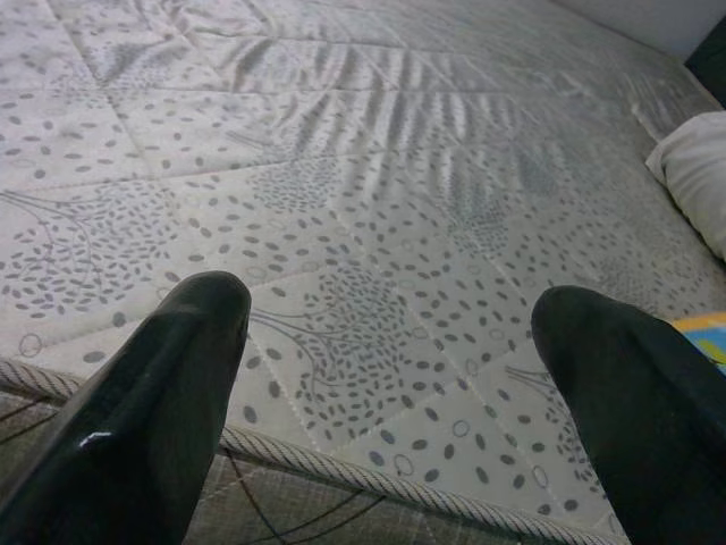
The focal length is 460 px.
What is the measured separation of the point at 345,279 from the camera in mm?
300

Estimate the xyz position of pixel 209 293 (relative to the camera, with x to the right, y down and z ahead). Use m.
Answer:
(-0.031, 0.005, 0.089)

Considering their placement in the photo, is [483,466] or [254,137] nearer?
[483,466]

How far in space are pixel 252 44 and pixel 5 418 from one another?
0.40m

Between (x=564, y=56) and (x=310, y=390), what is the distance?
37.28 inches

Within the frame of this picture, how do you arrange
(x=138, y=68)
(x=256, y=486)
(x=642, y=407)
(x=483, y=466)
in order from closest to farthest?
1. (x=642, y=407)
2. (x=256, y=486)
3. (x=483, y=466)
4. (x=138, y=68)

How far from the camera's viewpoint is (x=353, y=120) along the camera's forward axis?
1.440 ft

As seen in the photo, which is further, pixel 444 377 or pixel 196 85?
pixel 196 85

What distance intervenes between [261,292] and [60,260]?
10.6 cm

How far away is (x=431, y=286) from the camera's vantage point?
32.5cm

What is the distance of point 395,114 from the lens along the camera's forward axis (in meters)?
0.48

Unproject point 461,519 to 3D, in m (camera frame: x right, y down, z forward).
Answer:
(0.048, 0.125, 0.228)

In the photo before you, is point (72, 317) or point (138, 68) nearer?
point (72, 317)

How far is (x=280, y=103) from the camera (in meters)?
0.41

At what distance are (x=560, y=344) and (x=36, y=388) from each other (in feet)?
0.70

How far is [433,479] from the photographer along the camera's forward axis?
234 mm

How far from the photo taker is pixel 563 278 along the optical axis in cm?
39.3

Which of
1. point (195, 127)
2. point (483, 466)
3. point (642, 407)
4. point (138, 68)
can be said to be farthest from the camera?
point (138, 68)

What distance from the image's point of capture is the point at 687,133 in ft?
2.04

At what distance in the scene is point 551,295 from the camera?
10.3cm

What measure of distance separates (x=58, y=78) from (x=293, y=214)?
20.2 centimetres

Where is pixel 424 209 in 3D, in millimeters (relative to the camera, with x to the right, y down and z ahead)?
(49, -51, 384)

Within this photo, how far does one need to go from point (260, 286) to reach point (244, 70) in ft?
0.85
